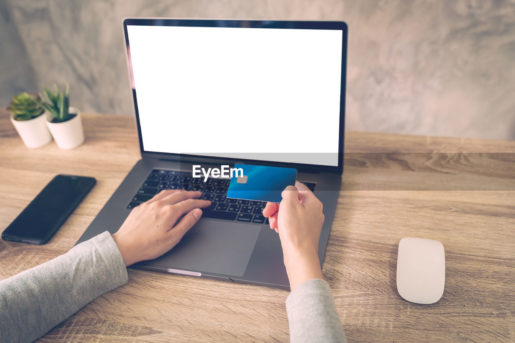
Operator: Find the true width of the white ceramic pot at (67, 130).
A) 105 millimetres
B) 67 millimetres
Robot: B) 67 millimetres
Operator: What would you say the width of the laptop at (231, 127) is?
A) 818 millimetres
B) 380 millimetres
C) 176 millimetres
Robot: B) 380 millimetres
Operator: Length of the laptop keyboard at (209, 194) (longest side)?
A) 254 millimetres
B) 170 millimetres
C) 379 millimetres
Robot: A) 254 millimetres
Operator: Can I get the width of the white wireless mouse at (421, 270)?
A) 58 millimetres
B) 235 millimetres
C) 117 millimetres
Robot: A) 58 millimetres
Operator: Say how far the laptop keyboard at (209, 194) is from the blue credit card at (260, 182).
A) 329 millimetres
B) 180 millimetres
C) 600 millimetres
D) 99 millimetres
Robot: D) 99 millimetres
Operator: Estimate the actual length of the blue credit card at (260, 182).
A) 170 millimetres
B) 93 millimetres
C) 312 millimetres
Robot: B) 93 millimetres
